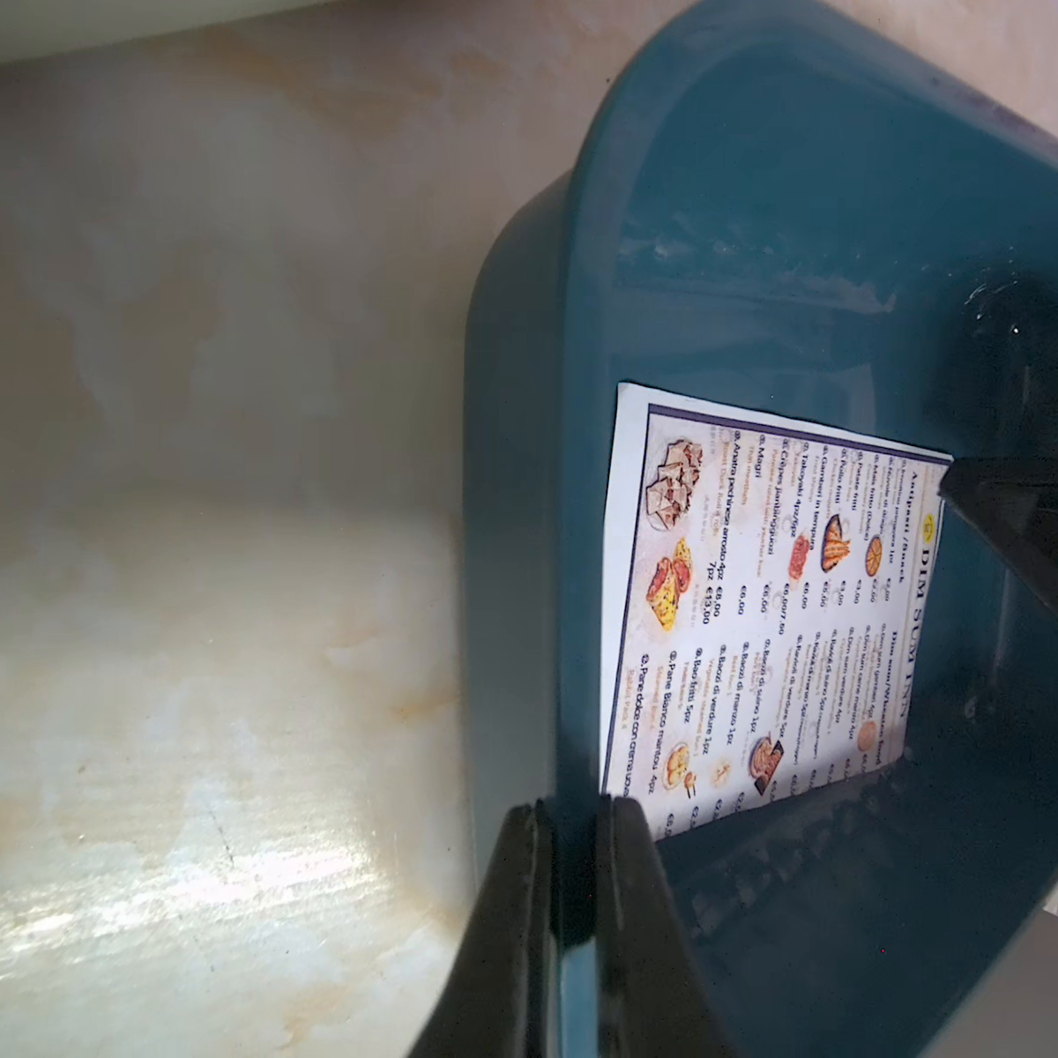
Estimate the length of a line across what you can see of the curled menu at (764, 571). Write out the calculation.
True size ≈ 13.3 cm
Edge pixels: (731, 813), (785, 418)
Size in pixels = √((785 - 731)² + (813 - 418)²) = 399 px
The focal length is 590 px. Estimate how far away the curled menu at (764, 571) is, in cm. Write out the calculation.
Depth = focal length × true size / size in pixels = 590 × 13.3 / 399 = 19.7 cm
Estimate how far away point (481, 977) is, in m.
0.060
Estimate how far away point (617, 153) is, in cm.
8.1
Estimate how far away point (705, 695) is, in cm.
19.7
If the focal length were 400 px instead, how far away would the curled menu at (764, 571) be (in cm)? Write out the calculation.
Depth = focal length × true size / size in pixels = 400 × 13.3 / 399 = 13.3 cm
